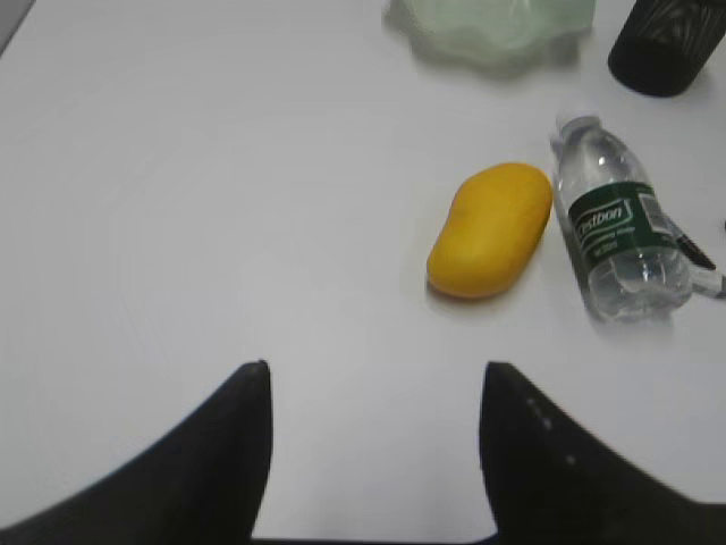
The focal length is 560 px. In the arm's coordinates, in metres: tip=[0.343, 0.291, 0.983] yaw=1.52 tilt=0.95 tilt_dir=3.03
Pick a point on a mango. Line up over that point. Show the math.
Mango: pixel (497, 218)
Going straight down, the gripper lands at: (333, 538)
Error right in the image ≈ 0.098 m
Error up in the image ≈ 0.182 m
Image right, in the arm's axes = (cos(yaw), sin(yaw)) = (cos(1.52), sin(1.52)) = (0.051, 0.999)
Image up, in the arm's axes = (-sin(yaw), cos(yaw)) = (-0.999, 0.051)
Move = error right * image right + error up * image up = 0.098 * (0.051, 0.999) + 0.182 * (-0.999, 0.051) = (-0.177, 0.107) m
Target = tip + move = (0.343, 0.291) + (-0.177, 0.107) = (0.166, 0.398) m
Distance to move = sqrt((-0.177)^2 + 0.107^2) = 0.207 m
Lined up to begin with (within 0.02 m)? 0.207 >= 0.02, so no
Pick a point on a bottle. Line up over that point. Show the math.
Bottle: pixel (639, 277)
Going straight down, the gripper lands at: (333, 538)
Error right in the image ≈ 0.181 m
Error up in the image ≈ 0.142 m
Image right, in the arm's axes = (cos(yaw), sin(yaw)) = (cos(1.52), sin(1.52)) = (0.051, 0.999)
Image up, in the arm's axes = (-sin(yaw), cos(yaw)) = (-0.999, 0.051)
Move = error right * image right + error up * image up = 0.181 * (0.051, 0.999) + 0.142 * (-0.999, 0.051) = (-0.133, 0.188) m
Target = tip + move = (0.343, 0.291) + (-0.133, 0.188) = (0.210, 0.479) m
Distance to move = sqrt((-0.133)^2 + 0.188^2) = 0.230 m
Lined up to begin with (within 0.02 m)? 0.230 >= 0.02, so no
